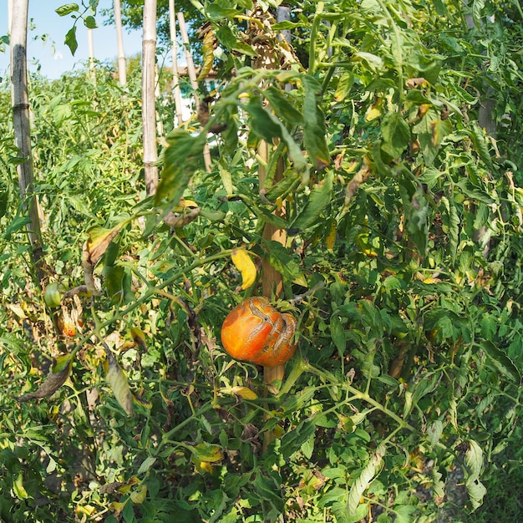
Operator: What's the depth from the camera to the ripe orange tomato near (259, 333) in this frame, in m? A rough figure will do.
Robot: 1.17 metres.
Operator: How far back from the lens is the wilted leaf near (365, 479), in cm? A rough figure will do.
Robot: The wilted leaf near (365, 479) sits about 122 centimetres away.
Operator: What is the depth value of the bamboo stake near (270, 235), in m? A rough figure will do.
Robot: 1.25 metres or so.
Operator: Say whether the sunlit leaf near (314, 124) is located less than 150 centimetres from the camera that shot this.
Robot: Yes
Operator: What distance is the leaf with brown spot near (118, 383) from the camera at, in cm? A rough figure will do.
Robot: 104 centimetres, roughly.
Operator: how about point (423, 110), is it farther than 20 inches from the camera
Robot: Yes
